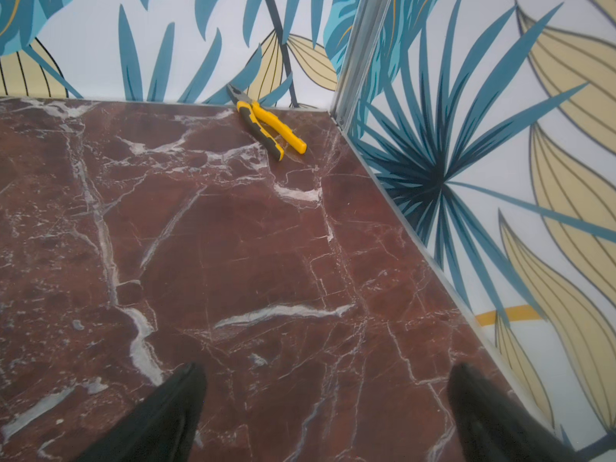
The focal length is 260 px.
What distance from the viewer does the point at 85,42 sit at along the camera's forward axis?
1.138 feet

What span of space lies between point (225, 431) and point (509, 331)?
0.329 metres

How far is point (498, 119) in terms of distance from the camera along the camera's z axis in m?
0.278

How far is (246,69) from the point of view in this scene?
0.432 meters

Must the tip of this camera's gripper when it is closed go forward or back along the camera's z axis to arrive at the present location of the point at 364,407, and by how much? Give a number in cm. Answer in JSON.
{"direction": "forward", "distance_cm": 11.6}

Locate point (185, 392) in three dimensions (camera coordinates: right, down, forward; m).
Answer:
(-0.039, 0.049, 0.088)

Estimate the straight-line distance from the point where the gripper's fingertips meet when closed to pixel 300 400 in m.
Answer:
0.133

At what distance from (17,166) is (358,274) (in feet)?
1.179

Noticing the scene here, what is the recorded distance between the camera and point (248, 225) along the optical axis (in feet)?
0.971

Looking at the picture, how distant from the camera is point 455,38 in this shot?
310 millimetres

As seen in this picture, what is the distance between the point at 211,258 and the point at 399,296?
0.660ft

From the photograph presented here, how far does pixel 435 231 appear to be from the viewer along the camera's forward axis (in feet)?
1.255

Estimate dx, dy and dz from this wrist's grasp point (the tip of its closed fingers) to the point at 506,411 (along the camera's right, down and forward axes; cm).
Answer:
(4.5, -0.5, -2.9)

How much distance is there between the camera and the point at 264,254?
27.8cm

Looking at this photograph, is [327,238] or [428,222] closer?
[327,238]

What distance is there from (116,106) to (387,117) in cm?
40.0

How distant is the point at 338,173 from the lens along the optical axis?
0.388 metres

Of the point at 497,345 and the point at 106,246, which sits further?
the point at 497,345

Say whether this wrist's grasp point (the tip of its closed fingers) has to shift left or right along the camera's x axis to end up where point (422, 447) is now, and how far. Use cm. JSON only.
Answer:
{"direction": "right", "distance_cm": 8.4}

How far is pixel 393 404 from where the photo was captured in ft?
0.713

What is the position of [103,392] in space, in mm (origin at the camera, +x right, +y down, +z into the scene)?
(-137, 101, 187)

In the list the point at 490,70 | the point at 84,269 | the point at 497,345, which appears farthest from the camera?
the point at 497,345

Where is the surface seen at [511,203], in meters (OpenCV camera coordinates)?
(0.232, -0.029, 0.279)

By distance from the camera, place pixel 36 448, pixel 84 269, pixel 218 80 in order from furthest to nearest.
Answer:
pixel 218 80 → pixel 84 269 → pixel 36 448

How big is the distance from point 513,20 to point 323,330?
1.153 ft
